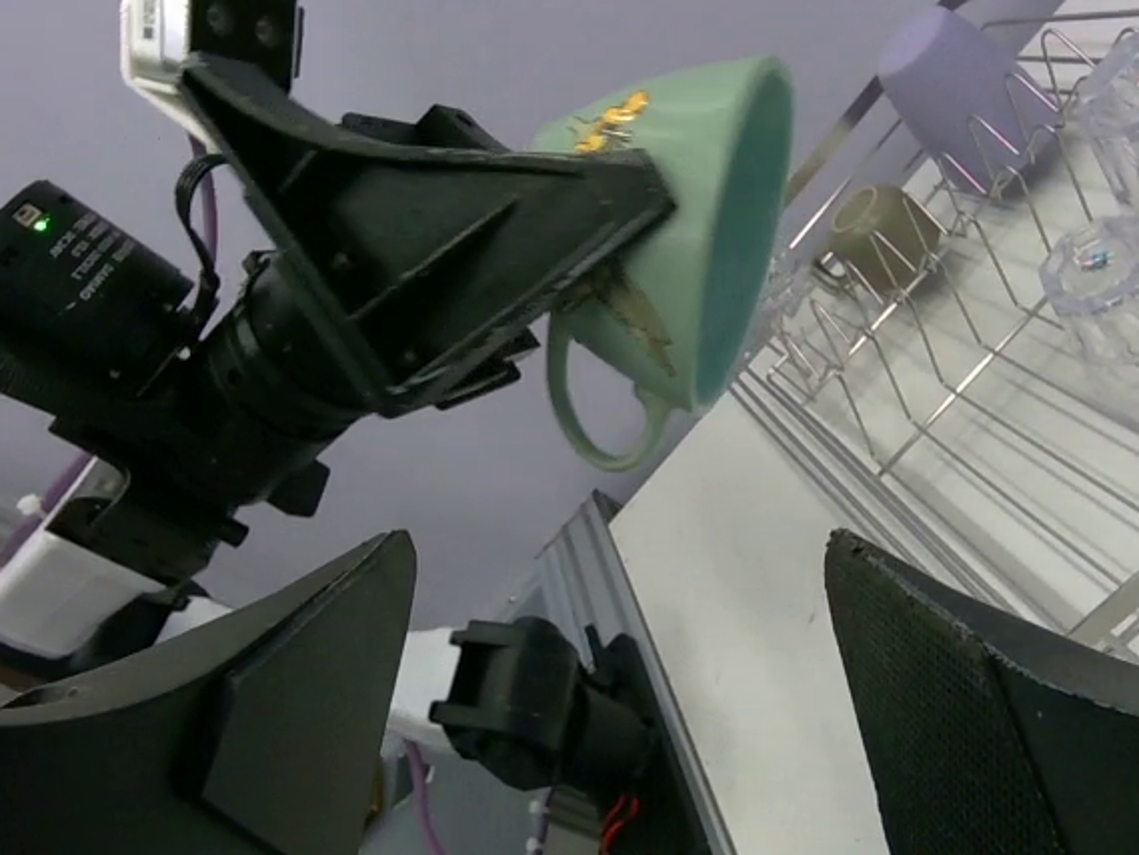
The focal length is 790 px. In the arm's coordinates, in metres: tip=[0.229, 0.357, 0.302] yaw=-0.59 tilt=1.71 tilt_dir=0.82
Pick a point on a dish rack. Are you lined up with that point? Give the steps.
Dish rack: pixel (937, 403)
Where the gripper would land if lowered straight down: below the image
Offset right in the image ≈ 0.003 m
Offset up in the image ≈ 0.298 m
Image right, in the arm's axes = (cos(yaw), sin(yaw)) = (cos(-0.59), sin(-0.59)) = (0.831, -0.556)
Image up, in the arm's axes = (-sin(yaw), cos(yaw)) = (0.556, 0.831)
Move = offset right × image right + offset up × image up = 0.003 × (0.831, -0.556) + 0.298 × (0.556, 0.831) = (0.168, 0.246) m
Target = tip + move = (0.229, 0.357) + (0.168, 0.246) = (0.397, 0.603) m
Length of the move = √(0.168² + 0.246²) = 0.298 m
Lined up (within 0.02 m)? 0.298 ≥ 0.02, so no
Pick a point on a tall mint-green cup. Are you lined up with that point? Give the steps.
Tall mint-green cup: pixel (667, 313)
Where the gripper would land if lowered straight down: below the image
Offset right in the image ≈ 0.020 m
Offset up in the image ≈ 0.054 m
Image right, in the arm's axes = (cos(yaw), sin(yaw)) = (cos(-0.59), sin(-0.59)) = (0.831, -0.556)
Image up, in the arm's axes = (-sin(yaw), cos(yaw)) = (0.556, 0.831)
Move = offset right × image right + offset up × image up = 0.020 × (0.831, -0.556) + 0.054 × (0.556, 0.831) = (0.047, 0.034) m
Target = tip + move = (0.229, 0.357) + (0.047, 0.034) = (0.276, 0.391) m
Length of the move = √(0.047² + 0.034²) = 0.058 m
Lined up (within 0.02 m)? 0.058 ≥ 0.02, so no
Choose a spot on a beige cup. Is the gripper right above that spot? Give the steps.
Beige cup: pixel (883, 237)
Where the gripper would land if lowered straight down: below the image
Offset right in the image ≈ 0.037 m
Offset up in the image ≈ 0.393 m
Image right, in the arm's axes = (cos(yaw), sin(yaw)) = (cos(-0.59), sin(-0.59)) = (0.831, -0.556)
Image up, in the arm's axes = (-sin(yaw), cos(yaw)) = (0.556, 0.831)
Move = offset right × image right + offset up × image up = 0.037 × (0.831, -0.556) + 0.393 × (0.556, 0.831) = (0.249, 0.306) m
Target = tip + move = (0.229, 0.357) + (0.249, 0.306) = (0.478, 0.663) m
Length of the move = √(0.249² + 0.306²) = 0.395 m
Lined up (within 0.02 m)? 0.395 ≥ 0.02, so no
